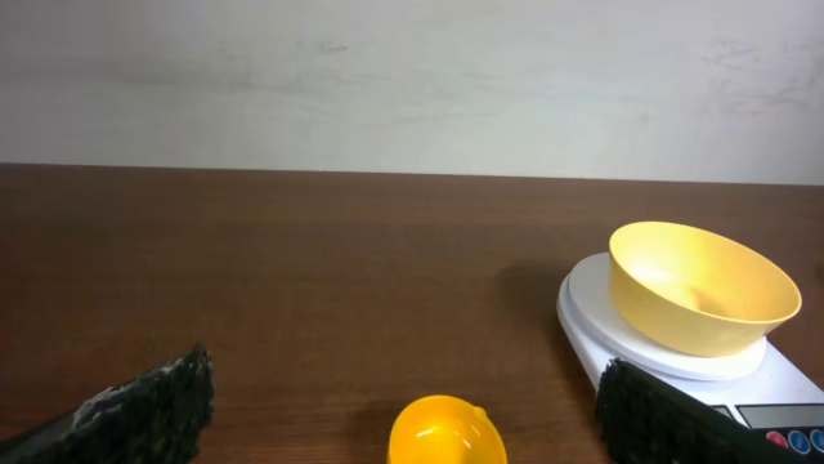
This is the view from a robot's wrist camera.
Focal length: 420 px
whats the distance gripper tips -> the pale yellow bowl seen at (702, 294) Approximately 0.338 m
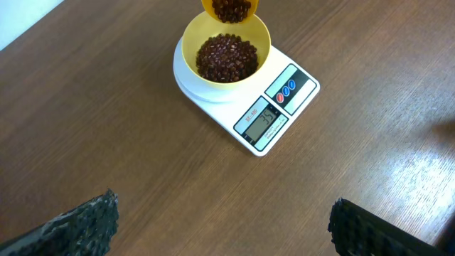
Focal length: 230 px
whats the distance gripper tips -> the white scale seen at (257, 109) Approximately 0.263 m
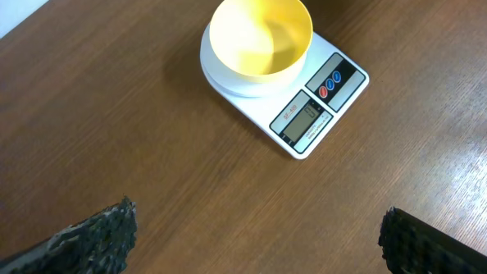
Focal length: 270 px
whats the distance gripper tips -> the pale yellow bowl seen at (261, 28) Approximately 0.308 m
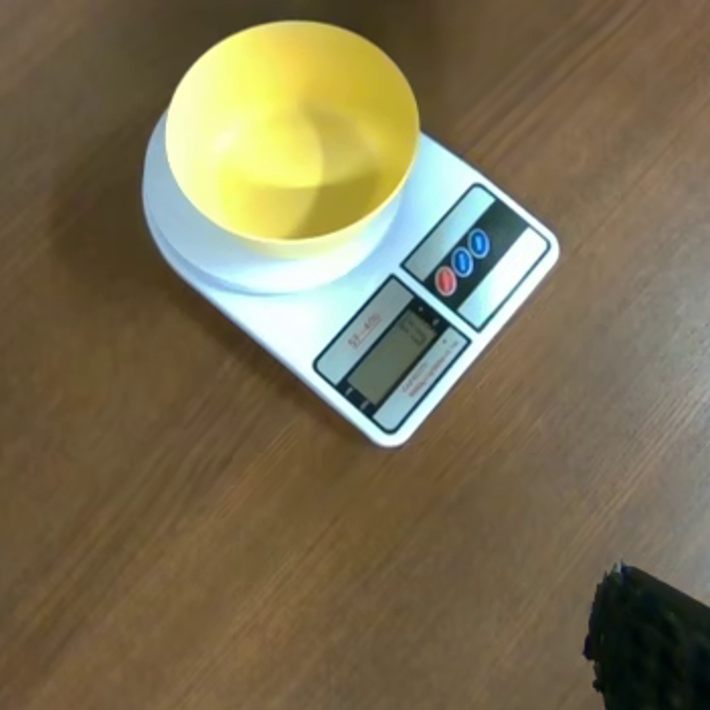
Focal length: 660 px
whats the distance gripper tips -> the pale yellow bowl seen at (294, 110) Approximately 0.313 m
